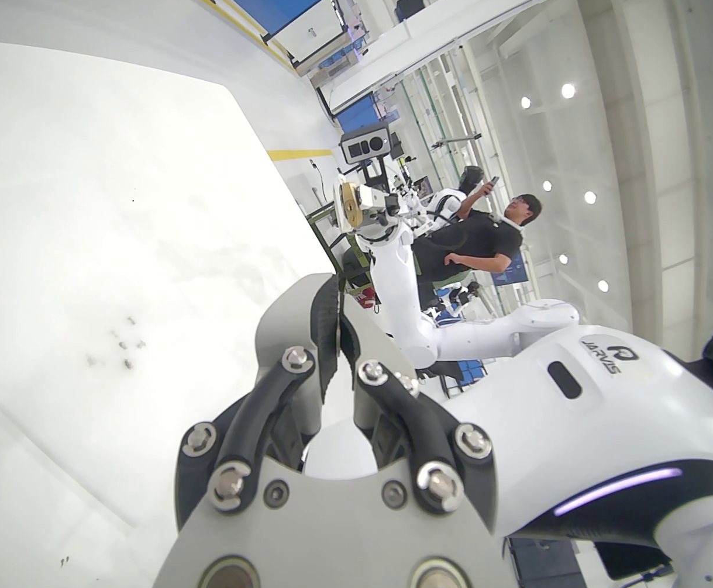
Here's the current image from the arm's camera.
[request] Which is farther out, the spot at pixel x=510, y=172 or the spot at pixel x=278, y=376? Answer in a sentence.
[reply] As for the spot at pixel x=510, y=172 and the spot at pixel x=278, y=376, the farther away is the spot at pixel x=510, y=172.
[request] whats closer to the camera the spot at pixel x=147, y=475 or the spot at pixel x=578, y=289
Answer in a sentence.
[reply] Looking at the spot at pixel x=147, y=475 and the spot at pixel x=578, y=289, the camera sits closer to the spot at pixel x=147, y=475.
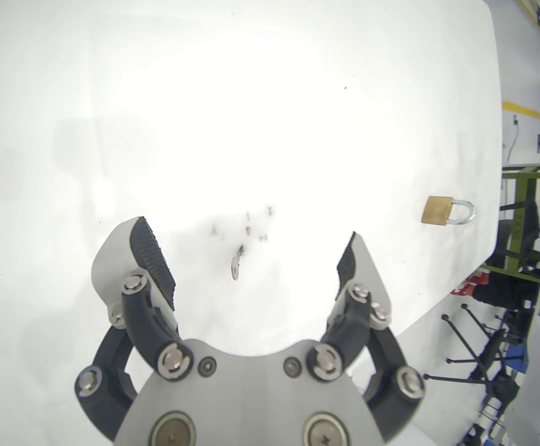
[request] Which is farther out, the spot at pixel x=255, y=211 or the spot at pixel x=432, y=78? Answer in a sentence.
[reply] As for the spot at pixel x=255, y=211 and the spot at pixel x=432, y=78, the farther away is the spot at pixel x=432, y=78.
[request] whats closer to the camera the spot at pixel x=123, y=212 or the spot at pixel x=449, y=118
Answer in a sentence.
[reply] Looking at the spot at pixel x=123, y=212 and the spot at pixel x=449, y=118, the camera sits closer to the spot at pixel x=123, y=212.
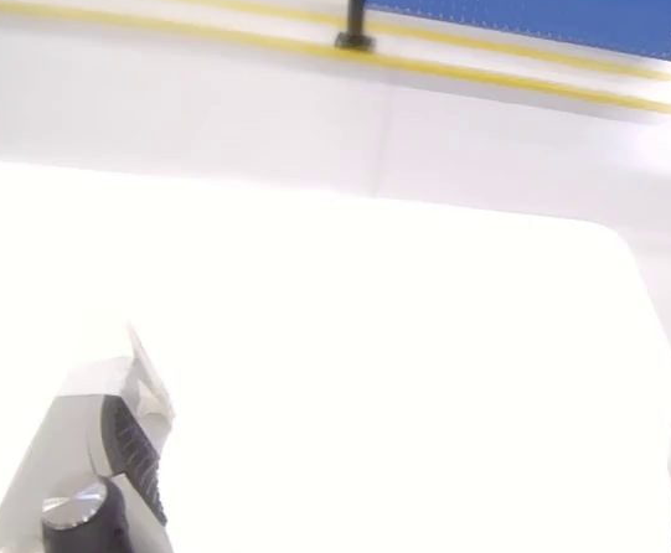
[request] Which is farther out, the spot at pixel x=641, y=164 or the spot at pixel x=1, y=368? Answer in a sentence.
[reply] As for the spot at pixel x=641, y=164 and the spot at pixel x=1, y=368, the farther away is the spot at pixel x=641, y=164.
[request] whats closer to the camera the spot at pixel x=654, y=103 or the spot at pixel x=495, y=165
Answer in a sentence.
[reply] Looking at the spot at pixel x=654, y=103 and the spot at pixel x=495, y=165, the camera sits closer to the spot at pixel x=495, y=165.
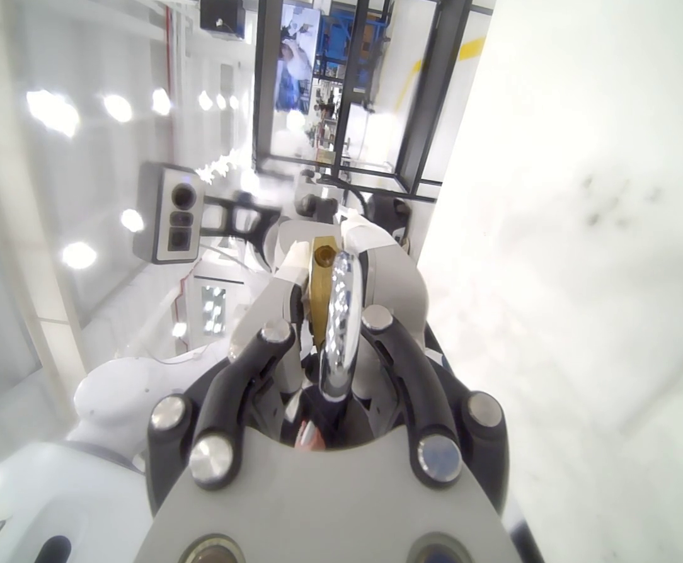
[request] Which is farther out, the spot at pixel x=4, y=153 or the spot at pixel x=117, y=49? Answer in a sentence.
[reply] As for the spot at pixel x=4, y=153 and the spot at pixel x=117, y=49, the farther away is the spot at pixel x=117, y=49.
[request] whats closer to the camera the spot at pixel x=368, y=446 or the spot at pixel x=16, y=66
Answer in a sentence.
[reply] Looking at the spot at pixel x=368, y=446 and the spot at pixel x=16, y=66, the camera sits closer to the spot at pixel x=368, y=446.
